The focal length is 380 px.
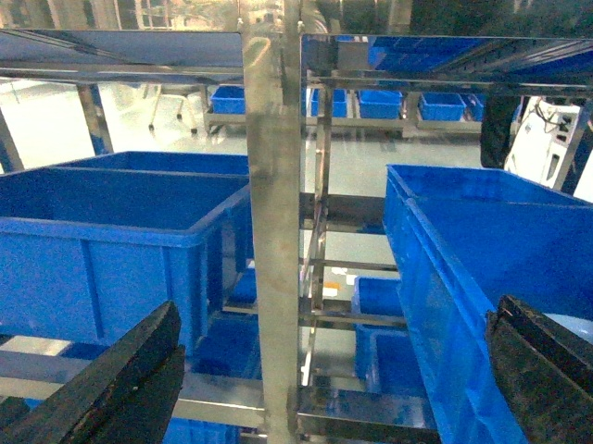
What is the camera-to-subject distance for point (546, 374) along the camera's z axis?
7.8 centimetres

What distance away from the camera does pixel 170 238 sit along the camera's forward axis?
409 millimetres

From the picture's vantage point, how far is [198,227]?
438 mm

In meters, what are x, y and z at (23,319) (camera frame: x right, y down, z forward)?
(-0.374, 0.117, 0.491)

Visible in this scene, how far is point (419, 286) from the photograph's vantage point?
52.0cm

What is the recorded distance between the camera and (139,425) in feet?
0.266

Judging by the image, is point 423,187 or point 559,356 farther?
point 423,187

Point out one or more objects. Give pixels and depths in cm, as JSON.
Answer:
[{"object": "steel post", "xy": [274, 231], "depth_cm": 29.2}]

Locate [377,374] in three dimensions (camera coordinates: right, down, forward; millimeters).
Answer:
(162, 323, 838)

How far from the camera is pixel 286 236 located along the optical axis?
11.53 inches

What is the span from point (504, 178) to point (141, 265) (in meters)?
0.926

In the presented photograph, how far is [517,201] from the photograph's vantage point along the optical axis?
0.913 m

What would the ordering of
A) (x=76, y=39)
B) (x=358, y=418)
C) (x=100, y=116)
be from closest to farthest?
(x=76, y=39)
(x=358, y=418)
(x=100, y=116)

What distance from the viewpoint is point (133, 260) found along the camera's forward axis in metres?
0.432

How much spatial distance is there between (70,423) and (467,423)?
0.340m

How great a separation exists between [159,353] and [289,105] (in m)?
0.196

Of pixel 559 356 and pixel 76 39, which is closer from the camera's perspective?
pixel 559 356

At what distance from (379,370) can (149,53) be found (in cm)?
77.6
